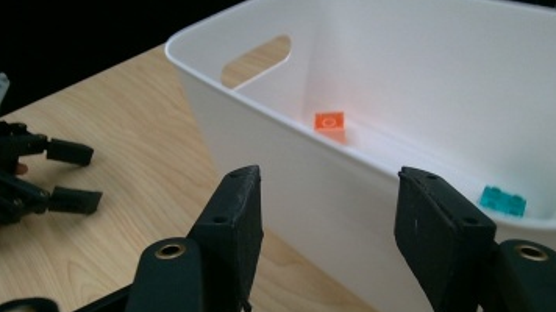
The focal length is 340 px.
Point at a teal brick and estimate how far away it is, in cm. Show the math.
Location: (503, 200)
Edges: (481, 195), (524, 207)
Apparent size = sqrt((524 - 481)^2 + (207 - 195)^2) = 45 px
Actual size ≈ 3.4 cm
Distance from the camera = focal length * actual size / apparent size = 340 * 3.4 / 45 = 25.7 cm
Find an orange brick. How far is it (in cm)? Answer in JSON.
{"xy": [330, 120], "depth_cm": 34.7}
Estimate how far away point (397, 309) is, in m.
0.203
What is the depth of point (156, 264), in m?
0.066
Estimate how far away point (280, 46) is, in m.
0.538
